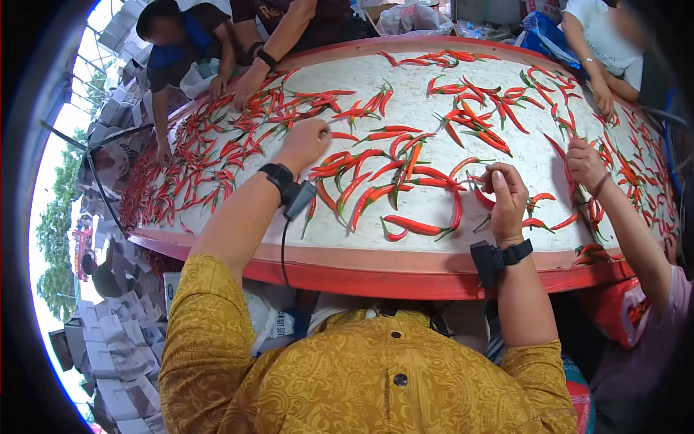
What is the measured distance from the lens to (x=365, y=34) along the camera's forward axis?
62.0cm

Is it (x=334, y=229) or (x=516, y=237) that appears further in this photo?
(x=334, y=229)

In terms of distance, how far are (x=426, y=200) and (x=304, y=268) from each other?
24.8 cm

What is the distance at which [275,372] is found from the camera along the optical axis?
168 mm

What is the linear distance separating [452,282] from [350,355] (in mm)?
204

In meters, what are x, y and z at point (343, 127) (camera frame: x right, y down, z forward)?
(-0.038, -0.199, 0.450)

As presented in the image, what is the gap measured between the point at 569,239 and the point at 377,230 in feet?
1.314

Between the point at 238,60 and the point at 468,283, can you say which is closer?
the point at 468,283

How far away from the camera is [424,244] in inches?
14.47

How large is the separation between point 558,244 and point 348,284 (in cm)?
41.4

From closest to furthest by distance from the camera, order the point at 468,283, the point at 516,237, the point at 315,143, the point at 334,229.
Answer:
1. the point at 516,237
2. the point at 468,283
3. the point at 315,143
4. the point at 334,229

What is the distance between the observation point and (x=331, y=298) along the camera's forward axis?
1.723ft

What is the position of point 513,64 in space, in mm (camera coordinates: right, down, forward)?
(431, -439, 397)

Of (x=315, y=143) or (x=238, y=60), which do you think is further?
(x=238, y=60)

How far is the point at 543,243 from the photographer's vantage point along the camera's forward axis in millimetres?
315

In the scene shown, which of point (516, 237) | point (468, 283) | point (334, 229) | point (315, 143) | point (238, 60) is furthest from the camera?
point (238, 60)

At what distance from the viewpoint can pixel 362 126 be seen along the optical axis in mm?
444

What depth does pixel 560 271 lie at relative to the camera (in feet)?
0.912

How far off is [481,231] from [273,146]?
0.483 m

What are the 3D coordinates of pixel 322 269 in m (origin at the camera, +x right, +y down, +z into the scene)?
(-0.067, 0.086, 0.374)

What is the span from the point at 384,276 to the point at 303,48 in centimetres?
70.5

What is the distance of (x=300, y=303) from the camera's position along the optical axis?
700mm

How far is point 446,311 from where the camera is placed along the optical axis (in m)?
0.424
